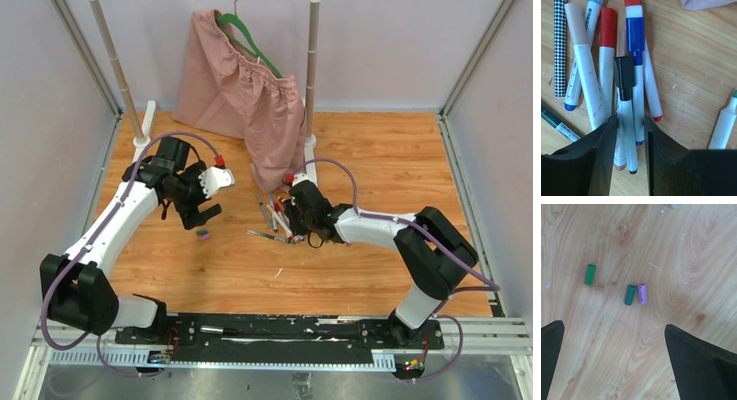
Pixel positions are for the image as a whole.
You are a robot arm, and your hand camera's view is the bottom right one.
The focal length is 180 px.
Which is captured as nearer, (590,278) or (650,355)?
(590,278)

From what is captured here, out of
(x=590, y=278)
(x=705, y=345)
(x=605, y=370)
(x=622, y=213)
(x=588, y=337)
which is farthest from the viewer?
(x=605, y=370)

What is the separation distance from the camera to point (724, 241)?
0.243m

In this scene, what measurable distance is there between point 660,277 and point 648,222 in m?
0.077

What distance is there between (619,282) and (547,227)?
132 millimetres

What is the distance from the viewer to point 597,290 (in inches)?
10.71

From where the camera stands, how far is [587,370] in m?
0.331

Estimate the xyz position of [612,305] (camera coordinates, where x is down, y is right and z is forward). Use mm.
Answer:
(5, -43, 280)

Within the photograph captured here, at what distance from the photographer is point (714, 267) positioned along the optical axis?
256 mm

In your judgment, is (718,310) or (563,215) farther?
(718,310)

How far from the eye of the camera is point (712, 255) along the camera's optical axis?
250mm

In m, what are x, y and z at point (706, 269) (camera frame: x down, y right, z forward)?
(-0.044, 0.091, 0.257)

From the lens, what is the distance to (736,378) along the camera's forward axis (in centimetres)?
6.7

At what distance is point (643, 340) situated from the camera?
30.1 cm

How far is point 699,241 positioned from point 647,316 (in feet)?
0.421

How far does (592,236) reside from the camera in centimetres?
24.4

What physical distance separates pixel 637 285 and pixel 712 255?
0.108m
